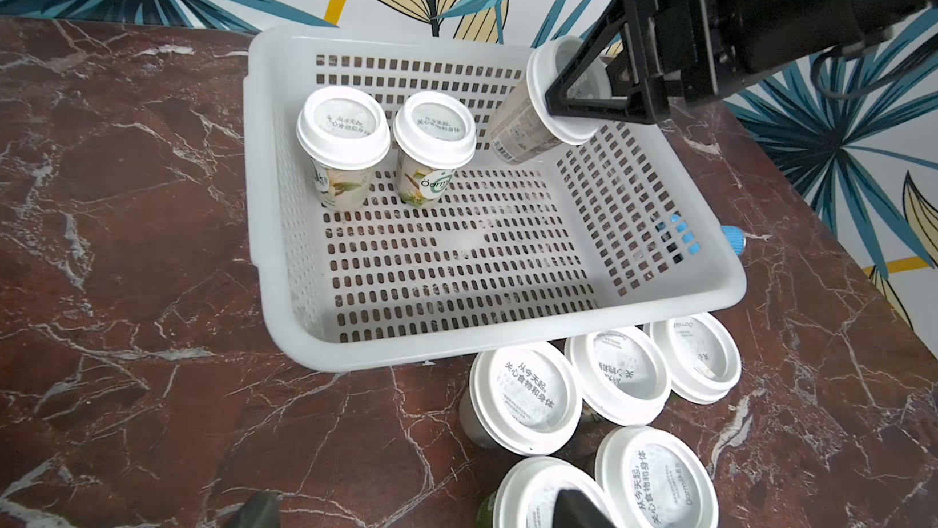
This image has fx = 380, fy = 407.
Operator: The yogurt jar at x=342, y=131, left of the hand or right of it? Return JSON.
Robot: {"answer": "left"}
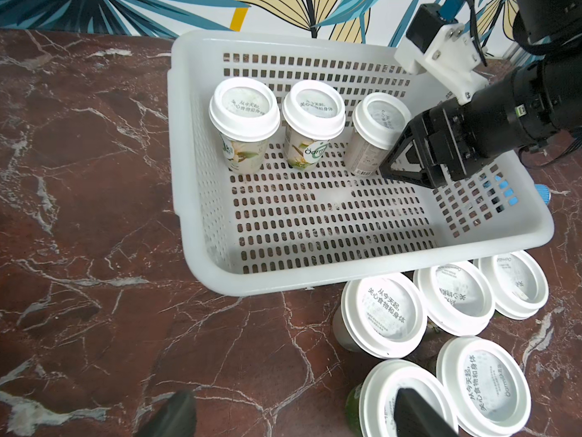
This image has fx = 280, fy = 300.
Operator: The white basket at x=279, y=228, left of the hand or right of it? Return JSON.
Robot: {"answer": "left"}
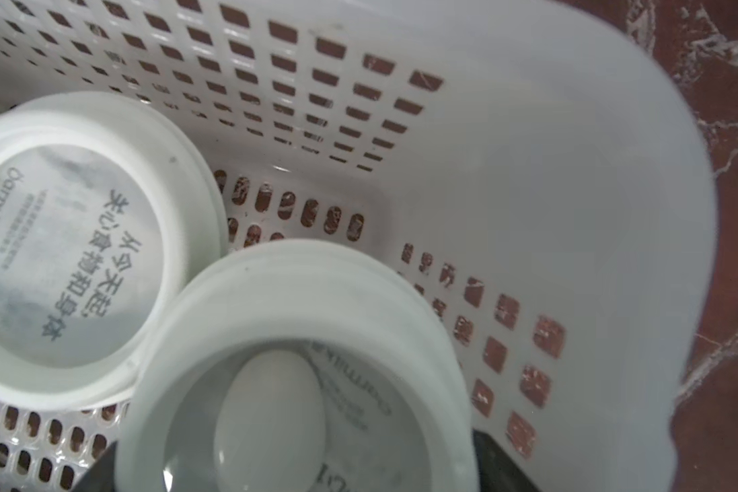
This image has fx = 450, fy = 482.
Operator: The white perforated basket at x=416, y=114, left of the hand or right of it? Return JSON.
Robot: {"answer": "right"}
